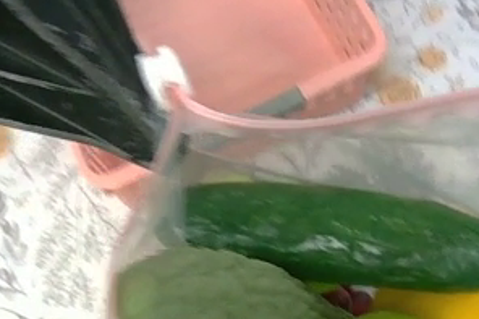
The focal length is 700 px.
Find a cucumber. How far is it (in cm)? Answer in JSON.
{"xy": [339, 235], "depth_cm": 23.2}
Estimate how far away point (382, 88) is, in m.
0.52
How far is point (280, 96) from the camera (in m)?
0.44
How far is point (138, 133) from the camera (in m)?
0.23
